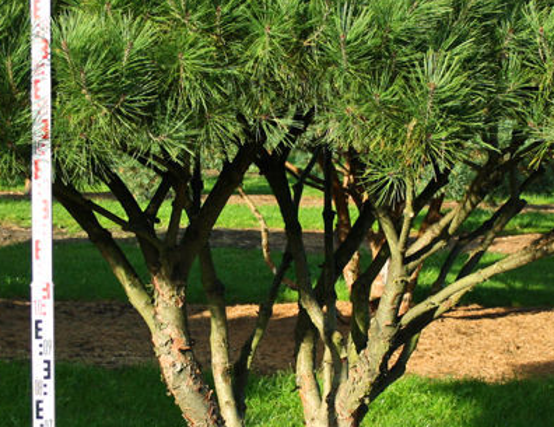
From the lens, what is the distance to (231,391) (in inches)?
202

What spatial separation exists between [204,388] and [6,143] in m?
1.61

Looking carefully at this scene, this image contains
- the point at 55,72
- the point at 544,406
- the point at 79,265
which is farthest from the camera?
the point at 79,265

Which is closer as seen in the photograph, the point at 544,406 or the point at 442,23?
the point at 442,23

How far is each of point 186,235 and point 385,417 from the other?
11.0 ft

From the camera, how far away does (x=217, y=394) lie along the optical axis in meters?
5.18

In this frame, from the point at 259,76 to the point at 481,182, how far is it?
1273 mm

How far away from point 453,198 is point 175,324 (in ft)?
21.8

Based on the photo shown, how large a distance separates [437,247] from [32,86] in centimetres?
211

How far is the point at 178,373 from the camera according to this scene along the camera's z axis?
183 inches

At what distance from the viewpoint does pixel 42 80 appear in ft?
11.4

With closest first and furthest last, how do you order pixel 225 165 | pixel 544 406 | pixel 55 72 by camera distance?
pixel 55 72, pixel 225 165, pixel 544 406

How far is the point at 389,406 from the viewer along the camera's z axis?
25.8ft

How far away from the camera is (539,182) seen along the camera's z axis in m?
6.84

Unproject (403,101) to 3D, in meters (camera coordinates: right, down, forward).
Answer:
(0.43, -0.38, 3.68)

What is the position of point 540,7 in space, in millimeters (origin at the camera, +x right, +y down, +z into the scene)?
(982, -765, 4090)

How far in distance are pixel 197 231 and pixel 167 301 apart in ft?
1.09

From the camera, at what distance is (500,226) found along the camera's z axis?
16.2 feet

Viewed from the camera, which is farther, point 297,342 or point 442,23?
point 297,342

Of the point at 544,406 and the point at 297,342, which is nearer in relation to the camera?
the point at 297,342

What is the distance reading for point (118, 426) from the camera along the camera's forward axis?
7.22m

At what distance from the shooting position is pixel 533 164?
419 cm

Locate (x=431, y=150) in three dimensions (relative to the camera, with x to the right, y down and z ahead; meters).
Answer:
(0.54, -0.22, 3.78)
